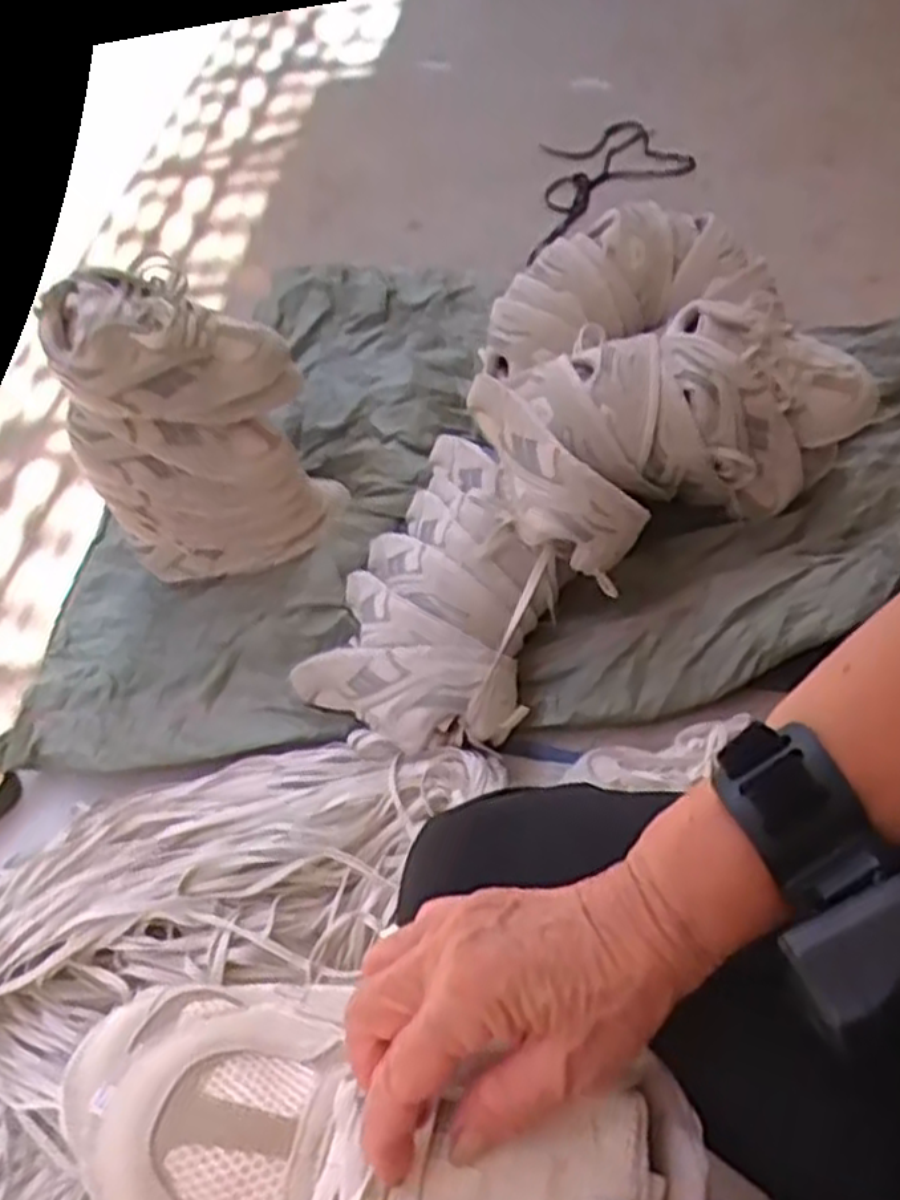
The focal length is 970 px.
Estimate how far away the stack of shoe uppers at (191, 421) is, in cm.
100.9
